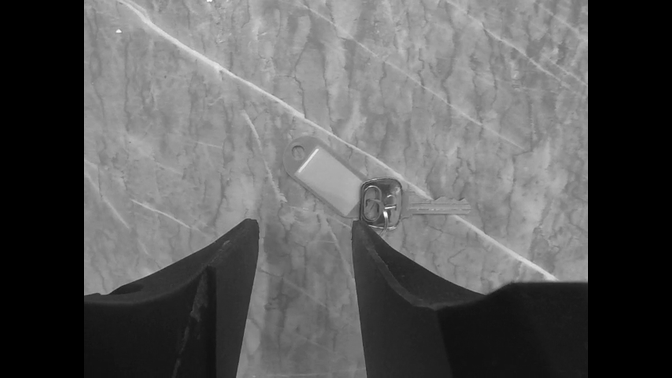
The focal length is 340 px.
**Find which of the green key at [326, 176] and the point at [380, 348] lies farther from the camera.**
the green key at [326, 176]

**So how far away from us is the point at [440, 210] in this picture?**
approximately 16.7 centimeters

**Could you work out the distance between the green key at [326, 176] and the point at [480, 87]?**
approximately 8.0 centimeters

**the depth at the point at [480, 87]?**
approximately 15.6 centimeters

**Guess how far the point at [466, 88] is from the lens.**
approximately 15.6 centimeters

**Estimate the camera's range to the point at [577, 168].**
approximately 16.4 centimeters

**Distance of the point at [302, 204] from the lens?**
approximately 16.5 centimeters

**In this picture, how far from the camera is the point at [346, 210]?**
approximately 16.3 centimeters

